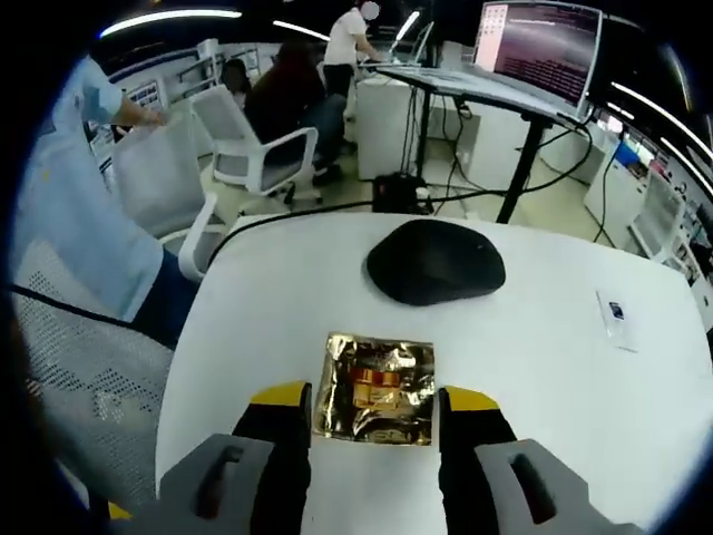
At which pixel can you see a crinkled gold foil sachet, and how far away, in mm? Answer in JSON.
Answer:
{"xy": [375, 389], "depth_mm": 118}

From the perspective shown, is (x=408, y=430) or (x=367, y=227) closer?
(x=408, y=430)

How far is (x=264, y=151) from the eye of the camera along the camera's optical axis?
2.587 ft

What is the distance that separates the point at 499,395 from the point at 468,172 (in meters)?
1.70

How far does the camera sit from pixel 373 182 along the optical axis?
1.54 metres

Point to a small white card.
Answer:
(619, 318)

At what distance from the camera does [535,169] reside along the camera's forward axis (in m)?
2.09

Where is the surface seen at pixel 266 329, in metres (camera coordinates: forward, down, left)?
(0.139, 0.032, 0.068)

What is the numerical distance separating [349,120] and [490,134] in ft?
4.52

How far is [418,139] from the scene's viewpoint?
1.26 metres

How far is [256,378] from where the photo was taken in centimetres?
11.9

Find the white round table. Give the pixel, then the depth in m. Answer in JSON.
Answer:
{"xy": [535, 368], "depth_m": 0.122}

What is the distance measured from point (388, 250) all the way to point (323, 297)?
0.174 feet

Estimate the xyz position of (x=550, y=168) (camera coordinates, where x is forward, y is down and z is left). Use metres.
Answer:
(2.222, -1.489, -2.393)

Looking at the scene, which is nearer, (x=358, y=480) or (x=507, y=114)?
(x=358, y=480)

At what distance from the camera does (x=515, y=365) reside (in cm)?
12.5

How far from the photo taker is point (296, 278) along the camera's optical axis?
16.4cm

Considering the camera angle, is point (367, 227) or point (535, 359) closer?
point (535, 359)

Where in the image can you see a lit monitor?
(543, 45)

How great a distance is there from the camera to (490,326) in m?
0.14

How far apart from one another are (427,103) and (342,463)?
1.35 m
